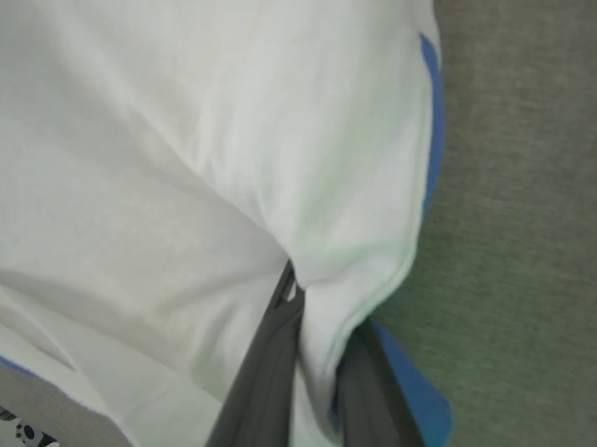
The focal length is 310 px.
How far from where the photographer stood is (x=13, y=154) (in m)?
0.156

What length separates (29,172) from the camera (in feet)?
0.514

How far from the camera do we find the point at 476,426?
0.317ft

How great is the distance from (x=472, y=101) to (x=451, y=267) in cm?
5.1

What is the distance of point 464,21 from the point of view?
0.288 feet

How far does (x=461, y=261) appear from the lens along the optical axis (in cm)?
9.3

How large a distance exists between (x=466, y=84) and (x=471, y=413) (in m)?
0.105

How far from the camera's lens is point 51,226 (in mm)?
150

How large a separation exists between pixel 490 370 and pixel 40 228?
7.77 inches

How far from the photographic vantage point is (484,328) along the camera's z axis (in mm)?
93

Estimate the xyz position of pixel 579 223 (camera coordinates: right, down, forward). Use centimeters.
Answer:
(8.2, 0.0, 8.4)

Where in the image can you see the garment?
(137,156)

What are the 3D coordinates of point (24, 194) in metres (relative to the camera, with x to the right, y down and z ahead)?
(-0.133, -0.014, 0.153)

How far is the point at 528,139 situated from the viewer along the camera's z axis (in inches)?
3.38

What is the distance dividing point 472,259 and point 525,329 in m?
0.027
